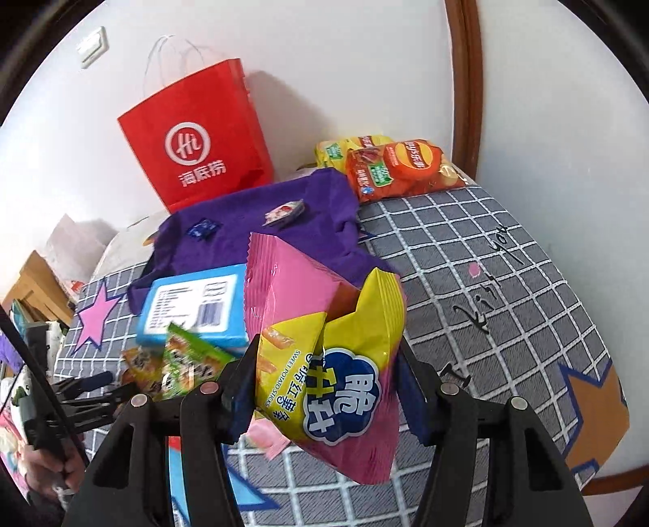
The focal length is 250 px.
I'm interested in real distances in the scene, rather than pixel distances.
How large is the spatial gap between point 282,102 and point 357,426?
0.538m

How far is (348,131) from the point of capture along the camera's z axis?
0.486 metres

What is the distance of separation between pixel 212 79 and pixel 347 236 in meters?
0.322

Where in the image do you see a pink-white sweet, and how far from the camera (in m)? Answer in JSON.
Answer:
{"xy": [284, 211], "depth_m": 0.355}

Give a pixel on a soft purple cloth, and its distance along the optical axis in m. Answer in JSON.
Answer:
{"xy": [233, 249], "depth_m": 0.352}

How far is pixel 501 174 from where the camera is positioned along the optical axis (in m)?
0.439

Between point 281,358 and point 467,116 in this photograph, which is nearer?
point 281,358

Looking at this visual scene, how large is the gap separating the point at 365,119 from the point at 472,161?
294 millimetres

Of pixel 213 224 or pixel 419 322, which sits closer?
pixel 419 322

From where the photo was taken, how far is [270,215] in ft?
1.166

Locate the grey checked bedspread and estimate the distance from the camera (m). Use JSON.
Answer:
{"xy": [487, 276], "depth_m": 0.252}

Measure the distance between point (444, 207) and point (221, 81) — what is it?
0.398 m

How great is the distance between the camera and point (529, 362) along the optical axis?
0.176 metres

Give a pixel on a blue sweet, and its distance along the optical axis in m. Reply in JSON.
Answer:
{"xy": [202, 228], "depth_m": 0.377}

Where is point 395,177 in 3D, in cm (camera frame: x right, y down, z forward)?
(10.2, -15.2, 35.6)

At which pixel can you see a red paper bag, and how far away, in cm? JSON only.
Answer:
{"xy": [202, 142], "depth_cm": 33.3}

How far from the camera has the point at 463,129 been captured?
468 mm

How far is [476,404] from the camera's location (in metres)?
0.063

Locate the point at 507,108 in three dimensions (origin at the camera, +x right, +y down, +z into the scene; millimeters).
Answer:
(367, -346, 326)

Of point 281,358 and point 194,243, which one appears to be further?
point 194,243

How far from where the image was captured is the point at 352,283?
0.269 meters

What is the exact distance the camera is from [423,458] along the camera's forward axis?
0.150 meters
